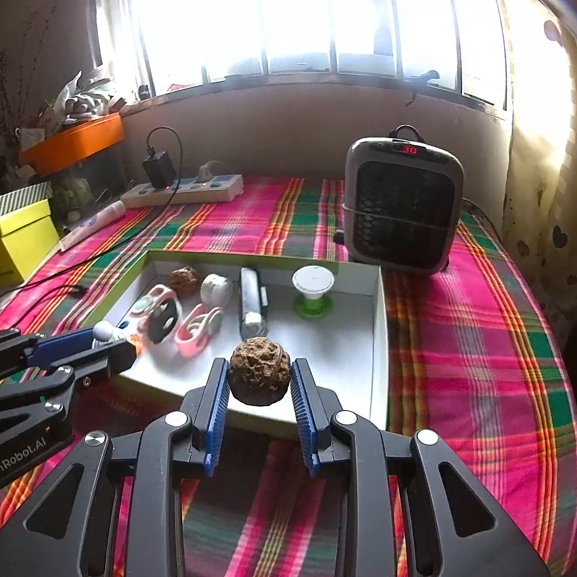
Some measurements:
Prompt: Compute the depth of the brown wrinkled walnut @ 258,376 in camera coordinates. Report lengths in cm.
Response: 10.7 cm

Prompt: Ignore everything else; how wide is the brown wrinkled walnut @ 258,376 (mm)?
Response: 26 mm

